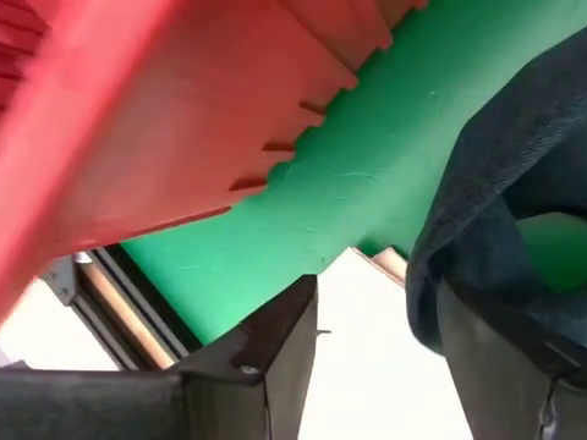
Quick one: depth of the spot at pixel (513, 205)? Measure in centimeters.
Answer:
23.5 cm
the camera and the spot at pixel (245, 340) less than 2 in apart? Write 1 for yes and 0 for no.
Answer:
0
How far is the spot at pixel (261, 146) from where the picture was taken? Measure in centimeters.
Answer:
22.4 cm
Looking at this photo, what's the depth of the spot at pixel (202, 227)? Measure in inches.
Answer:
13.0 in
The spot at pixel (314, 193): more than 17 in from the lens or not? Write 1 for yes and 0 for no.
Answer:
0
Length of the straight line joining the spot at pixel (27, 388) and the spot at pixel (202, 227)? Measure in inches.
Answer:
11.7 in
